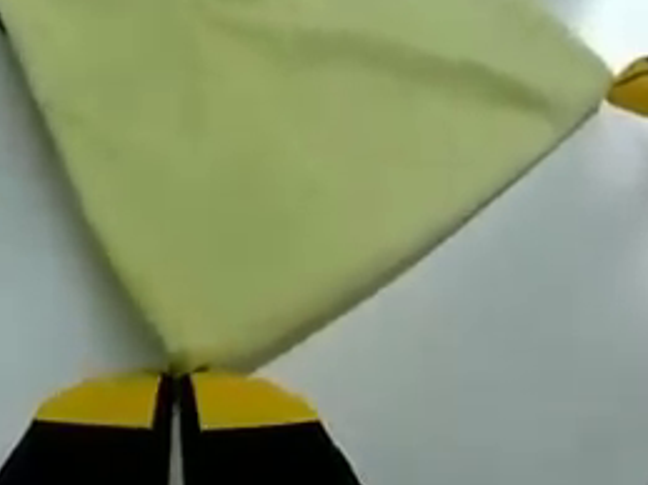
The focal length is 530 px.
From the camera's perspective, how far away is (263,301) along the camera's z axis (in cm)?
14.4

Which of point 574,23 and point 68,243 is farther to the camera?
point 574,23

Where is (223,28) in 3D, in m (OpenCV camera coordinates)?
(-0.036, -0.080, 0.185)

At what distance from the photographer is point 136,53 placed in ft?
0.53

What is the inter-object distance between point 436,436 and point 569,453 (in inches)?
2.79

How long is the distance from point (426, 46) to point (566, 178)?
10.5 cm

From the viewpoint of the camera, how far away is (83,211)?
0.443ft

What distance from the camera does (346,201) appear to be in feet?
0.58

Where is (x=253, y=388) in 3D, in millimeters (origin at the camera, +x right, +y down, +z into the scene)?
(-12, 29, 101)

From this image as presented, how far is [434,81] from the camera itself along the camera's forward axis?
23.4 centimetres

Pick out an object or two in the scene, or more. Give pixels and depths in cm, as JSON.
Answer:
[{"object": "pale yellow cloth garment", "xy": [278, 96], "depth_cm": 18.2}]

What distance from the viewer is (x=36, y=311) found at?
118 mm

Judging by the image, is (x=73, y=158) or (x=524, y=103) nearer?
(x=73, y=158)

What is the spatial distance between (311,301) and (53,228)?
74mm

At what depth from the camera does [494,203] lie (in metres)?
0.22

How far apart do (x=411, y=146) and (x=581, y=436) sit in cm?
14.0

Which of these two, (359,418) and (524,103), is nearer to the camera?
(359,418)

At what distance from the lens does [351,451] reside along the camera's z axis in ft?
0.47
